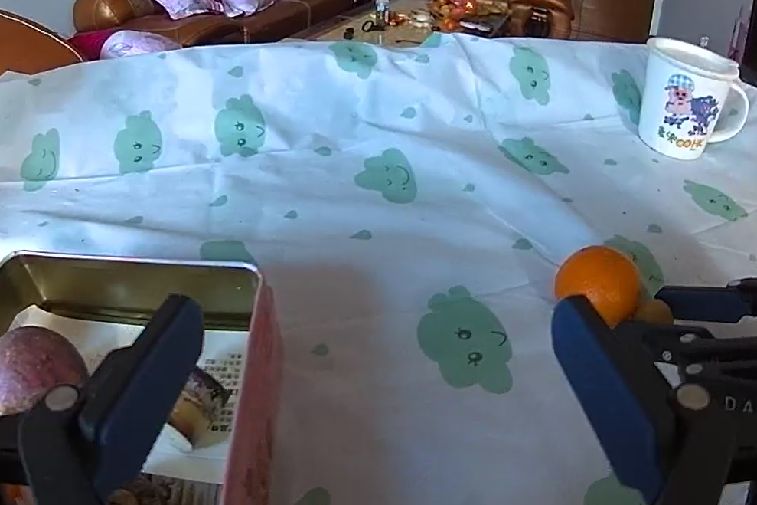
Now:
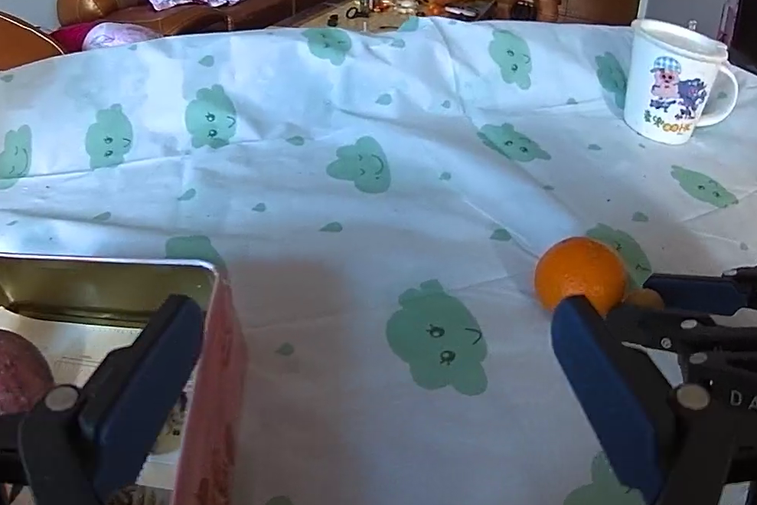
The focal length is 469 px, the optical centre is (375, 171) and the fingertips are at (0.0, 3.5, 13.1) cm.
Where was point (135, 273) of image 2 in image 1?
[171, 274]
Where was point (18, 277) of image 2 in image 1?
[52, 277]
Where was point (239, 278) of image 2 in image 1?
[275, 281]
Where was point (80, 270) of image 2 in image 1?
[115, 271]
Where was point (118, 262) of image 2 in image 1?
[156, 263]
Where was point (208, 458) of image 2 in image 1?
[253, 451]
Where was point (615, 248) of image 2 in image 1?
[632, 258]
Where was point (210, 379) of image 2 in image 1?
[255, 376]
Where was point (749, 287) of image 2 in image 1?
[752, 297]
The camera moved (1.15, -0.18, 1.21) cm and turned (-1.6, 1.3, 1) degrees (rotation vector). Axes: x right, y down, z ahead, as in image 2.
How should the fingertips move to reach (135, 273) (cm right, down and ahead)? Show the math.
Match in image 1: (171, 274)
Lens distortion: too large to triangulate
Depth ≈ 18.5 cm
Right of the camera ≈ -10.7 cm
Down from the camera ≈ 4.5 cm
Offset = (right, down, depth) - fingertips = (-10.7, 4.5, 18.5) - (0.0, 3.5, 13.1) = (-10.7, 1.0, 5.4) cm
Is that point where the fingertips would close? no
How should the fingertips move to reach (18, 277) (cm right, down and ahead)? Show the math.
Match in image 1: (52, 277)
Lens distortion: too large to triangulate
Depth ≈ 18.5 cm
Right of the camera ≈ -18.4 cm
Down from the camera ≈ 5.4 cm
Offset = (right, down, depth) - fingertips = (-18.4, 5.4, 18.5) - (0.0, 3.5, 13.1) = (-18.4, 1.9, 5.4) cm
Is that point where the fingertips would close? no
